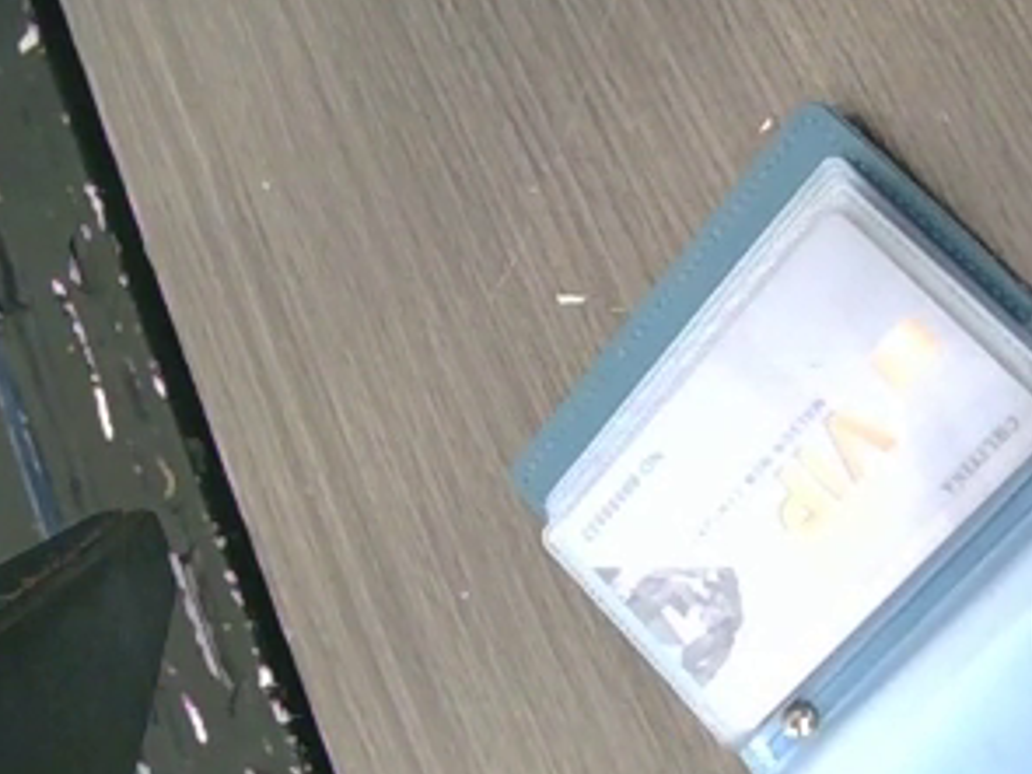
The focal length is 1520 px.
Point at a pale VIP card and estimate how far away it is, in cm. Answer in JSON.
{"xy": [841, 432], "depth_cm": 27.0}
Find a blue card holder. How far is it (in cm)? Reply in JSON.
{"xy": [904, 765], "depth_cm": 27.0}
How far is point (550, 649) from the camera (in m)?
0.327
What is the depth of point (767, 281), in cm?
27.6
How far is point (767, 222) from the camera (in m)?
0.284
